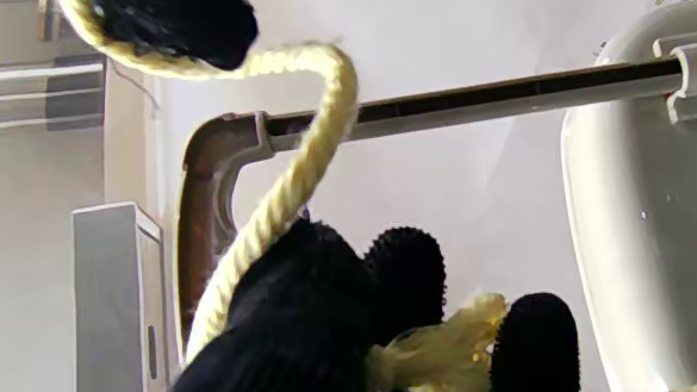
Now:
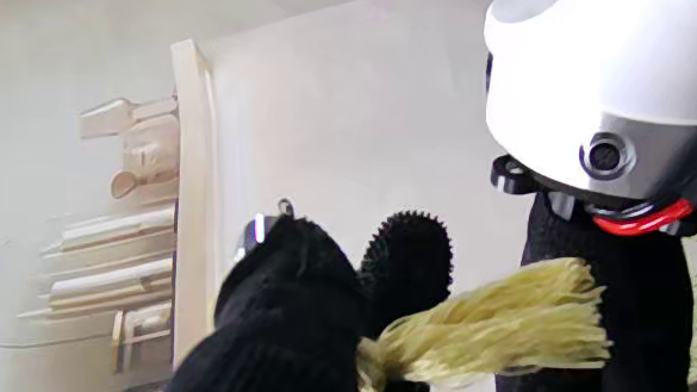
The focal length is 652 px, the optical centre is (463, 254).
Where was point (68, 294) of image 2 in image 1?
out of view
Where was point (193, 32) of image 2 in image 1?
out of view
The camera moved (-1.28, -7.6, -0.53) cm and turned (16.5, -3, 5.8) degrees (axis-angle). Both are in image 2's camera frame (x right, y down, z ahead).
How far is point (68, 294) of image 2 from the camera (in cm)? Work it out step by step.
Same point in image 1: out of view, so can't triangulate
Depth by eye ≈ 54.7 cm
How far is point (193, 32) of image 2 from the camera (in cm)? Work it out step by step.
Same point in image 1: out of view, so can't triangulate
Depth by eye ≈ 66.8 cm
